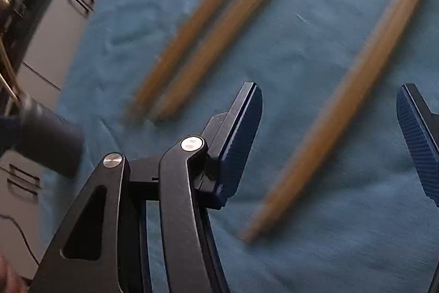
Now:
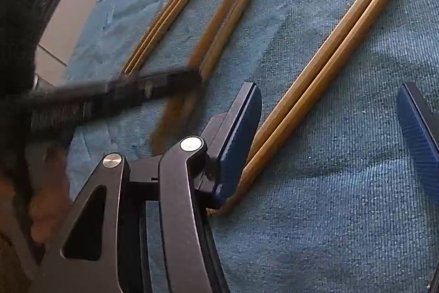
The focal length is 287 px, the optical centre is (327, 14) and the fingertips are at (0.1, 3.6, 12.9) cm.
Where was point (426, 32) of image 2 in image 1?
[432, 66]
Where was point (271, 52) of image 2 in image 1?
[295, 85]
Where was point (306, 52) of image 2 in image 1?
[327, 85]
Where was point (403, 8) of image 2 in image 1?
[412, 46]
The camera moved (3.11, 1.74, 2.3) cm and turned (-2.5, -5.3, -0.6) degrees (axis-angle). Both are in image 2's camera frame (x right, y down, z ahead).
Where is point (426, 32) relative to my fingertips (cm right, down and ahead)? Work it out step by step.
In image 1: (432, 66)
Lens distortion: too large to triangulate
Depth ~ 14.3 cm
Right of the camera ~ 5.1 cm
Down from the camera ~ 1.0 cm
From the fingertips = (right, down, depth) - fingertips = (5.1, 1.0, 14.3) - (0.1, 3.6, 12.9) = (5.0, -2.6, 1.4) cm
Is that point where the fingertips would close? no
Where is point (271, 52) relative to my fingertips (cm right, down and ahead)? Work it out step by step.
In image 1: (295, 85)
Lens distortion: small
Without the rotation = (295, 85) rotated by (2.5, 5.3, 0.6) degrees = (321, 71)
Shift in x = 321 - 271 = 50 px
Pixels from centre = 321 - 327 = -6 px
Depth = (focal length * move right - pixels from centre * move ahead) / shift = (287 * 3.11 - (-6) * 2.3) / 50 = (892.57 - (-13.8)) / 50 = 906.37 / 50 = 18.1 cm
Right of the camera = (x - centre x) * depth / focal length = (271 - 327) * 18.1 / 287 = -3.5 cm
Down from the camera = (y - centre y) * depth / focal length = (52 - 14) * 18.1 / 287 = 2.4 cm
From the fingertips = (right, down, depth) - fingertips = (-3.5, 2.4, 18.1) - (0.1, 3.6, 12.9) = (-3.6, -1.2, 5.2) cm
Is that point where the fingertips would close? no
